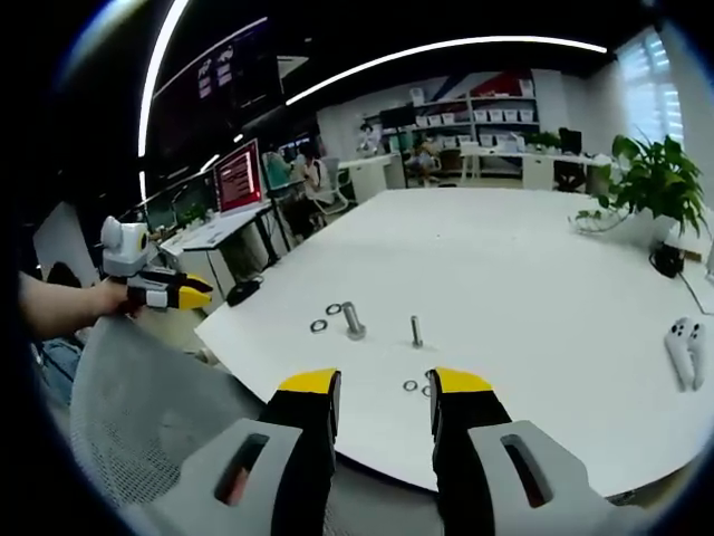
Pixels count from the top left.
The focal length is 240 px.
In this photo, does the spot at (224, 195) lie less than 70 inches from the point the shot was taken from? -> yes
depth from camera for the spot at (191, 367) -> The picture puts the spot at (191, 367) at a depth of 11.2 inches.
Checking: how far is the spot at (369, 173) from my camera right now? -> Relative to the camera, the spot at (369, 173) sits at a depth of 138.5 inches.
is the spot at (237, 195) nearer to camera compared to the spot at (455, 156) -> yes
